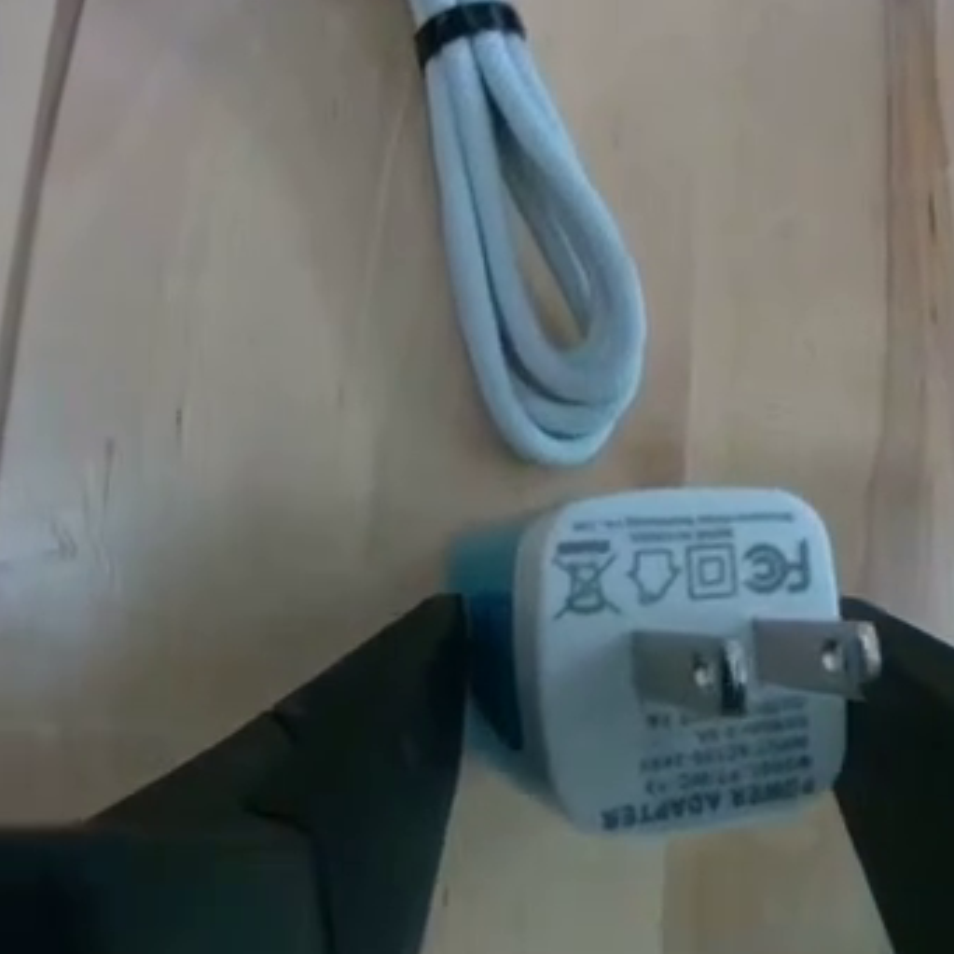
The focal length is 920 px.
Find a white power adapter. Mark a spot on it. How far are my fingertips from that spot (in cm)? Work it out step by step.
Where the fingertips would meet: pixel (659, 646), depth: about 10.9 cm
White power adapter: pixel (675, 664), depth: about 8.0 cm
Forward = object depth - fingertip depth = 8.0 - 10.9 = -2.9 cm
Right of the fingertips: about -0.1 cm
Down from the fingertips: about -0.3 cm
Straight-line distance = sqrt(forward^2 + right^2 + down^2) = sqrt((-2.9)^2 + (-0.1)^2 + (-0.3)^2) = 2.9 cm
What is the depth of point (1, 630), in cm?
10.0
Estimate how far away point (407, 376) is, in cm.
11.8
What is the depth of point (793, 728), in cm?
8.8
